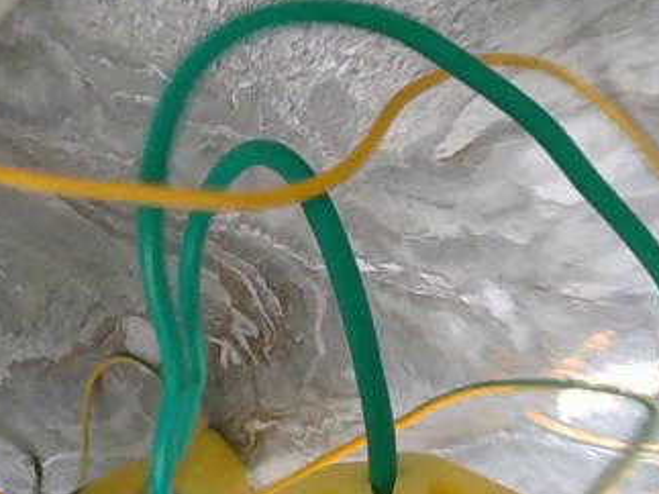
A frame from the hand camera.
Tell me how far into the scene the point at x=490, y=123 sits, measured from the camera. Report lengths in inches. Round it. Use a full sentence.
Looking through the camera, the point at x=490, y=123 is about 6 in away.
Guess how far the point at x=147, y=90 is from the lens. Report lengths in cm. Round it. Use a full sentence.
The distance from the camera to the point at x=147, y=90 is 18 cm.
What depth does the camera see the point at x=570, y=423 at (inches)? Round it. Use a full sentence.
The camera sees the point at x=570, y=423 at a depth of 7 in.
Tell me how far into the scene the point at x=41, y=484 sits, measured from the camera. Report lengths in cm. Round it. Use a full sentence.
In this image, the depth of the point at x=41, y=484 is roughly 29 cm.
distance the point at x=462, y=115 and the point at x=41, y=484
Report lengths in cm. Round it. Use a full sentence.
The direct distance between the point at x=462, y=115 and the point at x=41, y=484 works out to 22 cm.
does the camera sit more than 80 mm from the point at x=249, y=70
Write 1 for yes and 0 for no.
1
